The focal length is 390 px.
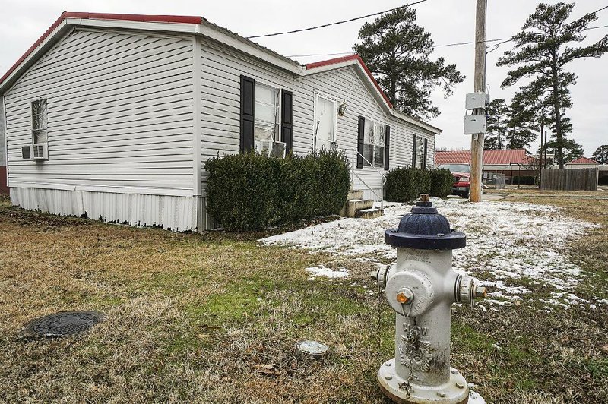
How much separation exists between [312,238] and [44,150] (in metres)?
8.50

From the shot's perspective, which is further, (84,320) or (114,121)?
(114,121)

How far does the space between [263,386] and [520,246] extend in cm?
502

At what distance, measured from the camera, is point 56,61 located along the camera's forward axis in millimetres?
10000

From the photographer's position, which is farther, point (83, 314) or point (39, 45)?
point (39, 45)

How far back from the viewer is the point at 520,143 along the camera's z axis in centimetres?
5597

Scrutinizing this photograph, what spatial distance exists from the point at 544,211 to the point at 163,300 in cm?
1040

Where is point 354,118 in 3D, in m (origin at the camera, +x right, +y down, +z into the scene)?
(1.67, -2.75, 12.82)

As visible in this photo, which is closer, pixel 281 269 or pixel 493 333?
pixel 493 333

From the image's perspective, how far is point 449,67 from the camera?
2652cm

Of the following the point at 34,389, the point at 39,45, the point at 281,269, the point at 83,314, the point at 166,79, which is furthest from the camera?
the point at 39,45

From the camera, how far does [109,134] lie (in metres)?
8.74

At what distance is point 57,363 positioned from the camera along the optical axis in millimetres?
2174

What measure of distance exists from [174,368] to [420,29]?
1148 inches

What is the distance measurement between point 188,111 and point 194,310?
5.11m

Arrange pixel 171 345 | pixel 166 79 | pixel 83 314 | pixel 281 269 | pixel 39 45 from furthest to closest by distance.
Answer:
pixel 39 45
pixel 166 79
pixel 281 269
pixel 83 314
pixel 171 345

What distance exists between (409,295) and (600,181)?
175ft

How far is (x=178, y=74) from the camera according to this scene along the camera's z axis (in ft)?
24.4

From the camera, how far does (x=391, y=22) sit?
27109 mm

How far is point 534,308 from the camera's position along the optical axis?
3094 millimetres

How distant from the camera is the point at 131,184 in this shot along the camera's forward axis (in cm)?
835

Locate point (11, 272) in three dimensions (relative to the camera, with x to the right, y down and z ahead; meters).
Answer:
(-3.16, 0.76, 4.19)

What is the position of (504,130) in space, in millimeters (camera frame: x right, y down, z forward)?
(29228, -10371, 56594)
